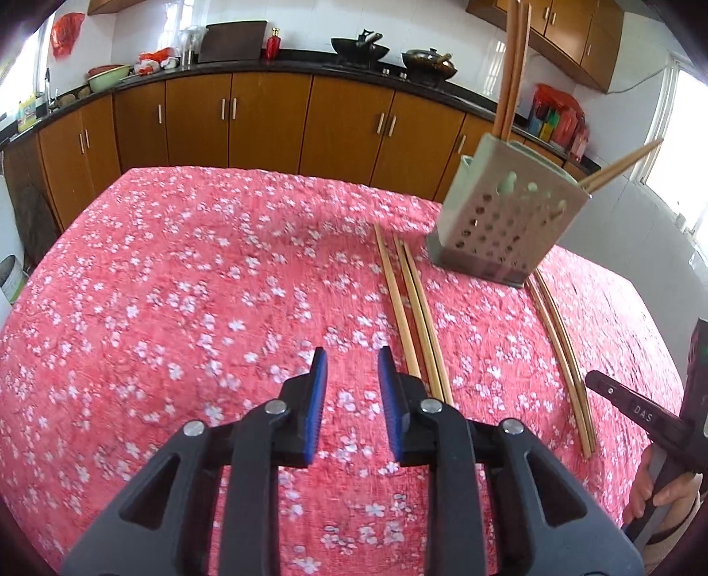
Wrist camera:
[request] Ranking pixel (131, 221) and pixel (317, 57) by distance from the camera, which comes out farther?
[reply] pixel (317, 57)
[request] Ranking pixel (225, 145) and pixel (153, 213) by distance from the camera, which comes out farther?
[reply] pixel (225, 145)
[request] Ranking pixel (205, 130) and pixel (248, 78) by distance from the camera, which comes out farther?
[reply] pixel (205, 130)
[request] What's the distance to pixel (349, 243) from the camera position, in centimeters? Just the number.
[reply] 27
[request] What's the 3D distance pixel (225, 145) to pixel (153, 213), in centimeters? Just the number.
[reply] 118
